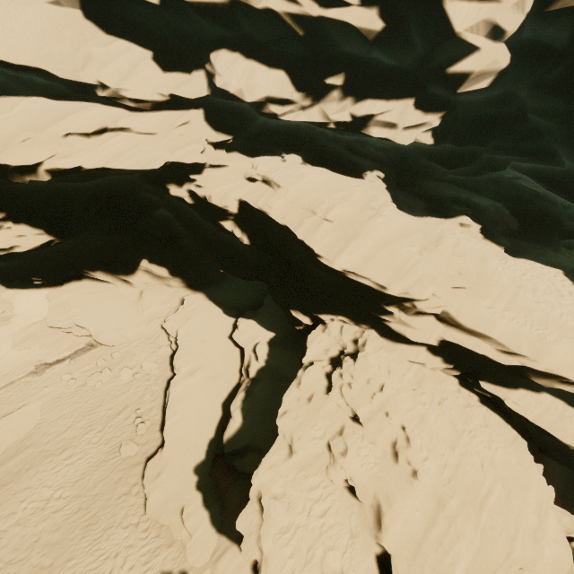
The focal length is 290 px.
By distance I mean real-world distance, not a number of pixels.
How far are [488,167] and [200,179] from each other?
14.7 metres

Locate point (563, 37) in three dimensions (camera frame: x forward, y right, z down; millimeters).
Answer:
(9047, 8722, -7874)

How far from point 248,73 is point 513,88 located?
9.83 metres

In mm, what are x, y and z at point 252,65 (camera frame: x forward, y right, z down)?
(10031, -1207, -7759)

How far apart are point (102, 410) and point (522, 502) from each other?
1823 cm

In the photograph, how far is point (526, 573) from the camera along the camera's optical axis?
28.8 feet

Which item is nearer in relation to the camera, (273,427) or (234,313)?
(273,427)

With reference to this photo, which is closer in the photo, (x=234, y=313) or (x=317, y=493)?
(x=317, y=493)

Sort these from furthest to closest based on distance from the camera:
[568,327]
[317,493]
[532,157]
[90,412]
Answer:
[90,412], [532,157], [568,327], [317,493]

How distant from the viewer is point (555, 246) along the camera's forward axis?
50.2 feet

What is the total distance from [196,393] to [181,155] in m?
11.2

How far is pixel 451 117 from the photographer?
11086mm

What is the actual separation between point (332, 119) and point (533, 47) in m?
6.88

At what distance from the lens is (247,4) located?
879 centimetres

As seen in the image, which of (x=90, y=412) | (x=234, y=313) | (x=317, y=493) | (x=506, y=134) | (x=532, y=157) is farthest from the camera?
(x=234, y=313)

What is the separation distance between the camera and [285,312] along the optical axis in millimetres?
17141

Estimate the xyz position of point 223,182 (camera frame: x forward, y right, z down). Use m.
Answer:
(12.05, -2.65, -4.39)

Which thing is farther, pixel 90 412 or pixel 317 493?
pixel 90 412

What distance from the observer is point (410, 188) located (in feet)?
48.0

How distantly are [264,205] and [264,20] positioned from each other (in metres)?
5.74

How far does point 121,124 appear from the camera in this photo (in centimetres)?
1066

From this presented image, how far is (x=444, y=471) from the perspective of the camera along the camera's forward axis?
343 inches

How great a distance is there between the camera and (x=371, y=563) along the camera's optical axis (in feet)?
24.2
